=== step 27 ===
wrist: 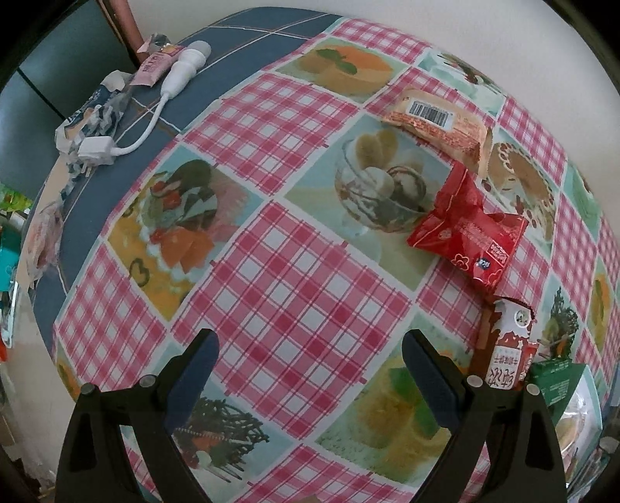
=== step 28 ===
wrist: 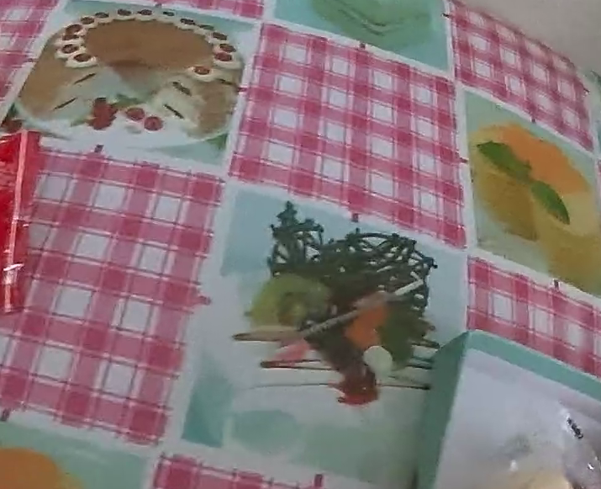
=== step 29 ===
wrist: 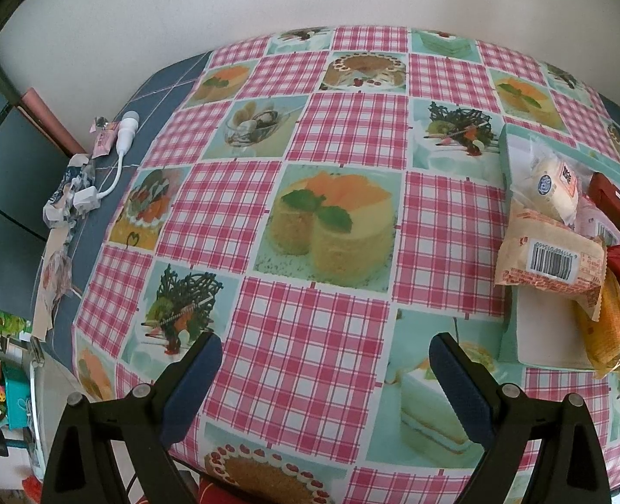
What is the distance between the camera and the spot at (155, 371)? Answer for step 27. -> Roughly 14.0 centimeters
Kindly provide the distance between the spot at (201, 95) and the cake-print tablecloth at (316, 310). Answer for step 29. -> Roughly 41.0 centimeters
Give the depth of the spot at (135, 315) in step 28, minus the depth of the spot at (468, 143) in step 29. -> -3.4 centimeters
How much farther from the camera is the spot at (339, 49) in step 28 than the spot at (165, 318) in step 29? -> 7.5 centimeters
